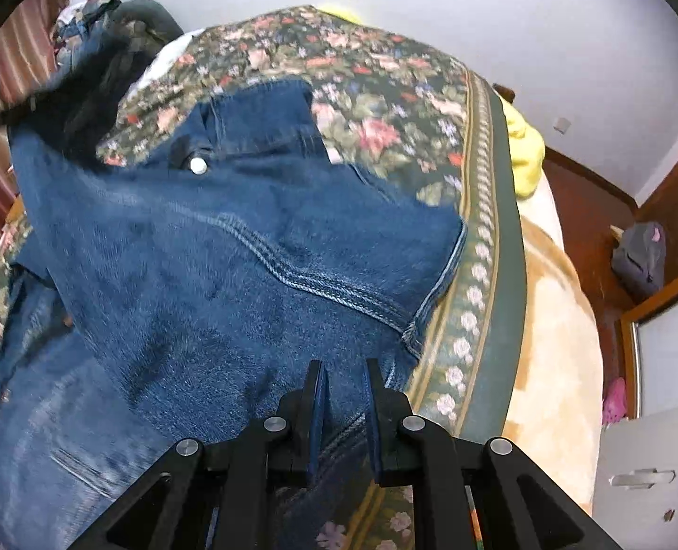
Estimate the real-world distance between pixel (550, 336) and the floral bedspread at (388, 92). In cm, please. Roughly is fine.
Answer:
33cm
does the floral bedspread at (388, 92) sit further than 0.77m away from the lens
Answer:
no
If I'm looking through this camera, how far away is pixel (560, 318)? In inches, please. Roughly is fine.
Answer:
7in
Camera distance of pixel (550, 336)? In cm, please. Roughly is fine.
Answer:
17cm
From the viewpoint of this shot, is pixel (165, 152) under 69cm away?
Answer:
yes
